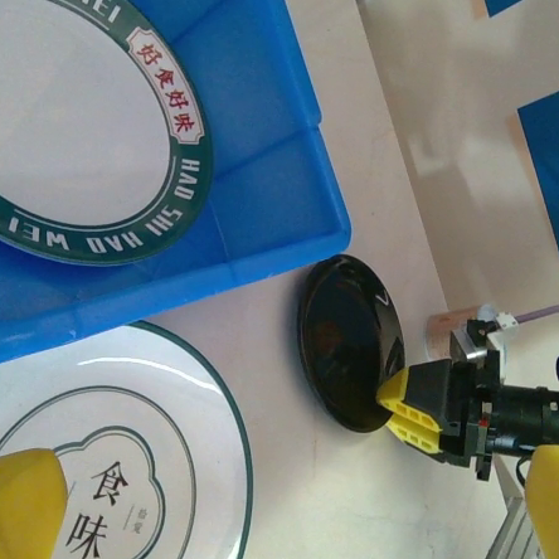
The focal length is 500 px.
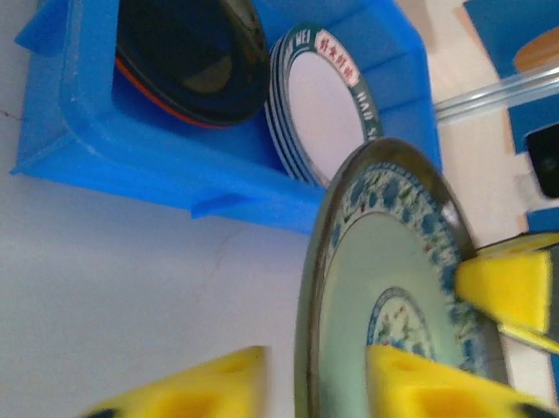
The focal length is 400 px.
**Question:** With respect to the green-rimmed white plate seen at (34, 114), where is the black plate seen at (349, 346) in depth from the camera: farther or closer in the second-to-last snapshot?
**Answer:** farther

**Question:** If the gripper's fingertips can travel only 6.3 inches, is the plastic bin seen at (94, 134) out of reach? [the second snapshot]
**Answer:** no

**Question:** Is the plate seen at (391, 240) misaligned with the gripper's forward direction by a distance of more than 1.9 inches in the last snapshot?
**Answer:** no

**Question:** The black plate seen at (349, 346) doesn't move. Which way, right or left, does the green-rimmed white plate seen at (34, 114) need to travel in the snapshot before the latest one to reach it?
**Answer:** right

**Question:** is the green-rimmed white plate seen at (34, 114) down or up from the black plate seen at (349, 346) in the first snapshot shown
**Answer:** up

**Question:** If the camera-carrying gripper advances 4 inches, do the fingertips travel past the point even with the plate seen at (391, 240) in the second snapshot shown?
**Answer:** yes

